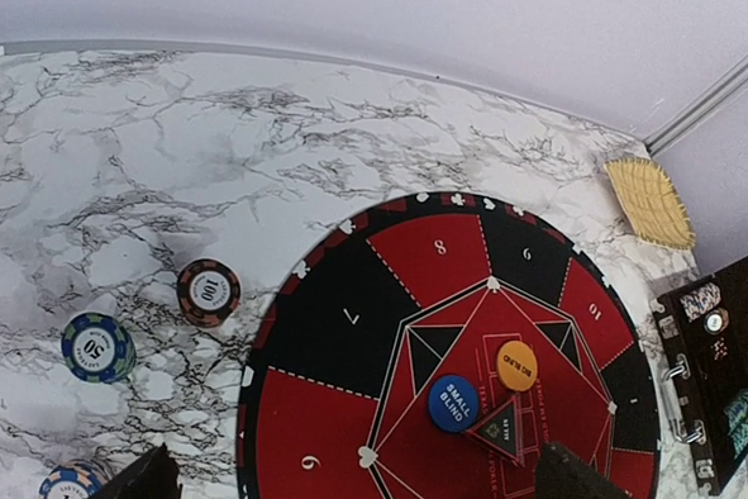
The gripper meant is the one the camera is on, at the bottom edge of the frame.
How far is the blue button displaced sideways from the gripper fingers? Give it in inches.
Right by 3.3 inches
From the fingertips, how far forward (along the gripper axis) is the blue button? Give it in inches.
Approx. 7.3 inches
